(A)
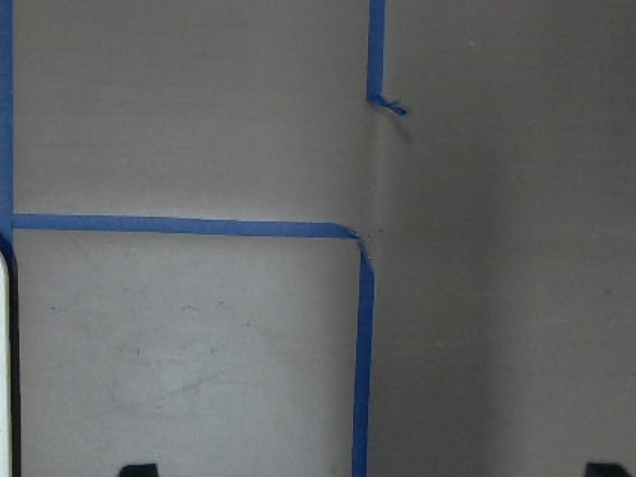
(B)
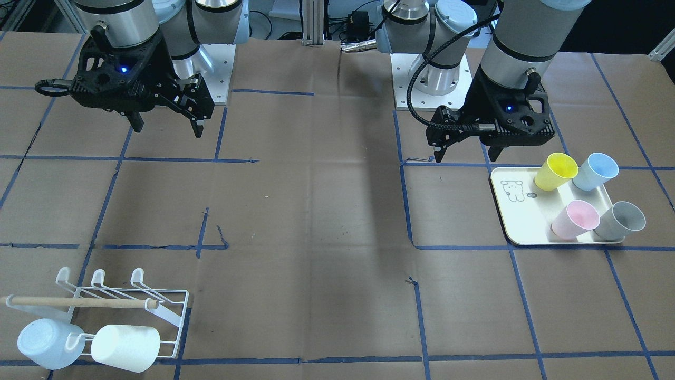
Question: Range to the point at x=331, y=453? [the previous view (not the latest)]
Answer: about 47.3 cm

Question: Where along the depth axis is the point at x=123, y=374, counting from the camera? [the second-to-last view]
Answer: about 47.1 cm

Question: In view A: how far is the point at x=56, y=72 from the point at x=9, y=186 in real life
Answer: about 8.1 cm

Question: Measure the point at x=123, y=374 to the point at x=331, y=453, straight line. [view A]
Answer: about 15.1 cm

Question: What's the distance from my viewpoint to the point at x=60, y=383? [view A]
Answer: about 47.2 cm

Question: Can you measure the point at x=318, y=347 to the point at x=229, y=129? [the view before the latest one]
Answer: about 15.6 cm

